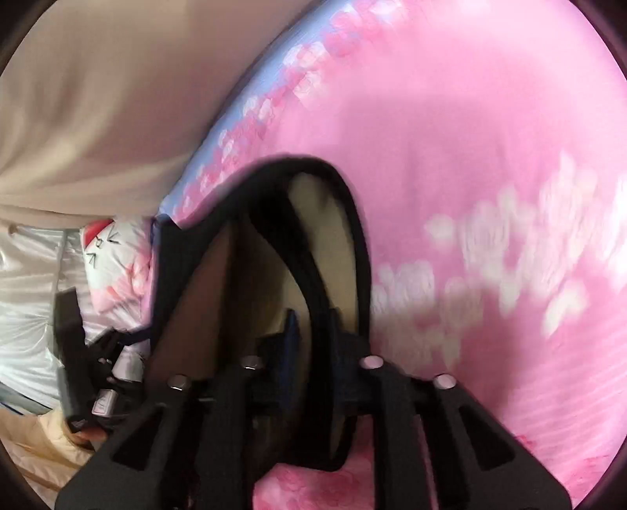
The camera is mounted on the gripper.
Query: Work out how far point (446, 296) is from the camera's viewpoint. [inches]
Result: About 3.6 in.
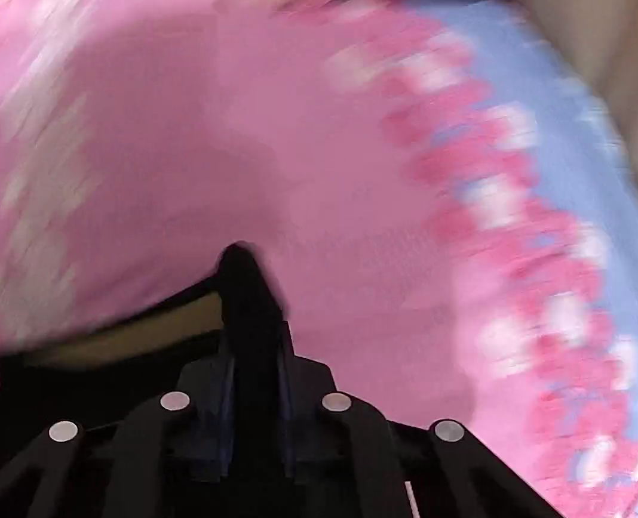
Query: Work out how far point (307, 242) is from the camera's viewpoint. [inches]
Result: About 7.0 in.
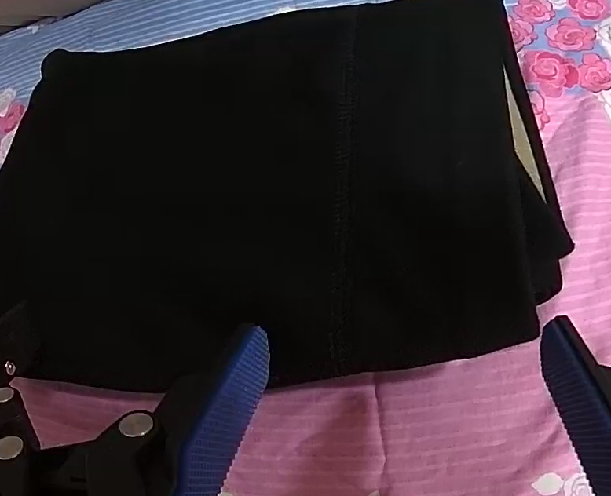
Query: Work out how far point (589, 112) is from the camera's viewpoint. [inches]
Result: About 6.1 in.
